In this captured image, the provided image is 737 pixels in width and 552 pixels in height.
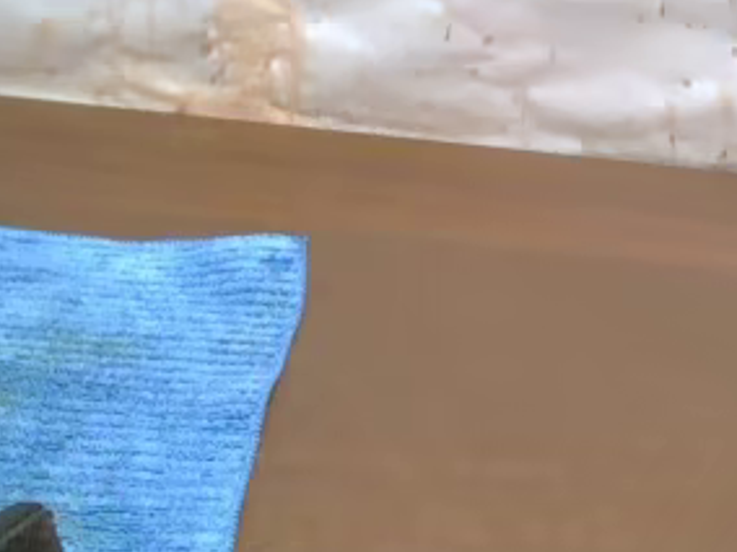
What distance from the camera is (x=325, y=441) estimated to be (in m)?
0.352

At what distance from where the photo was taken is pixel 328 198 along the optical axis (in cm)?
52.7

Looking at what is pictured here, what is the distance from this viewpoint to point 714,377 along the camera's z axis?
0.400 metres

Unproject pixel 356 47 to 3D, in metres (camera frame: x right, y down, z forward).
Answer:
(-0.007, -0.161, 0.590)

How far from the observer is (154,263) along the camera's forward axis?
0.448m

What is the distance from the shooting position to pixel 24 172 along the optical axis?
0.527m

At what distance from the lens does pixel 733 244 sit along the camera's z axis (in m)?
0.509

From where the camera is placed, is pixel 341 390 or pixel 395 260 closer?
pixel 341 390

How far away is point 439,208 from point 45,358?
0.246 meters

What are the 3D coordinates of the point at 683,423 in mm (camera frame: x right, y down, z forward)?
(143, 67, 372)

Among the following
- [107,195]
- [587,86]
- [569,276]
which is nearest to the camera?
[569,276]

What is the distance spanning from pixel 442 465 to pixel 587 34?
0.356 meters

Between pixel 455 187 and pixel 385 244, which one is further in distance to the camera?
pixel 455 187

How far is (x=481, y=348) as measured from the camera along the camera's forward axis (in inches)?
16.05

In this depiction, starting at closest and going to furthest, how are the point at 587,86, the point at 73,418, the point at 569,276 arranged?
the point at 73,418 → the point at 569,276 → the point at 587,86

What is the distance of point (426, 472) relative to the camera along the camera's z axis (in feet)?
1.116

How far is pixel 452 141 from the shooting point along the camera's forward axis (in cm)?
61.1

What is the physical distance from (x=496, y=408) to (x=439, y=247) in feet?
0.440

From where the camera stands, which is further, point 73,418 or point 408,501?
point 73,418

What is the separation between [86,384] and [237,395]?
0.208 ft

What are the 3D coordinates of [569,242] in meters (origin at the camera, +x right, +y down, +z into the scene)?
(0.122, -0.020, 0.499)

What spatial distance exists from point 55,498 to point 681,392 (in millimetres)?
272

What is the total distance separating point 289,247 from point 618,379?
188mm
